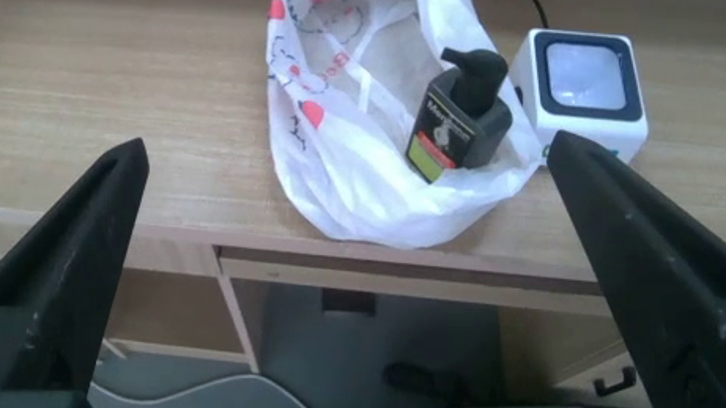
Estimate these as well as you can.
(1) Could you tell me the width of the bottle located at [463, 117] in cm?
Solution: 6.5 centimeters
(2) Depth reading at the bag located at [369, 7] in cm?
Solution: 56.2 centimeters
